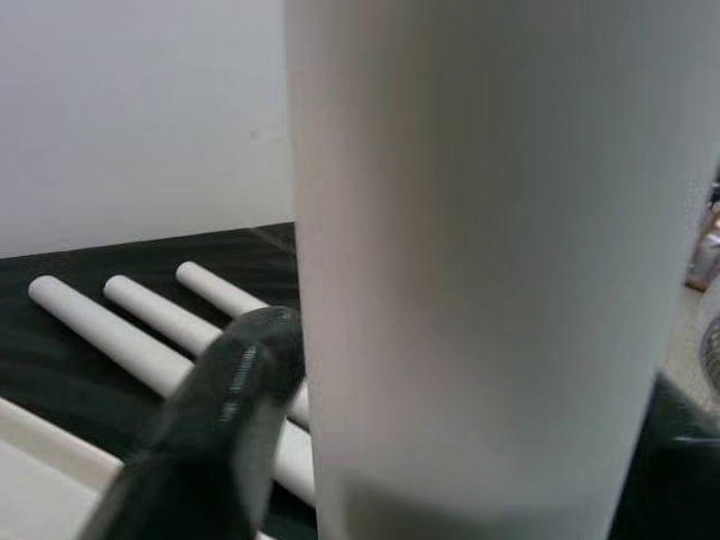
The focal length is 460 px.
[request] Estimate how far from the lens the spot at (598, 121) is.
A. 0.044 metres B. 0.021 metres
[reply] A. 0.044 metres
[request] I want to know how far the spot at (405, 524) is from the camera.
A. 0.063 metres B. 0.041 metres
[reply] A. 0.063 metres
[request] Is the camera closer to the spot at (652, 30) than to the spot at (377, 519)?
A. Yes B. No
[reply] A. Yes
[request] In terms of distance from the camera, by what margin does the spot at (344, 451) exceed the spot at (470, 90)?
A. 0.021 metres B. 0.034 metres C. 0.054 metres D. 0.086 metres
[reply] A. 0.021 metres
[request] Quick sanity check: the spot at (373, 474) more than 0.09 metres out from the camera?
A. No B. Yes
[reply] A. No
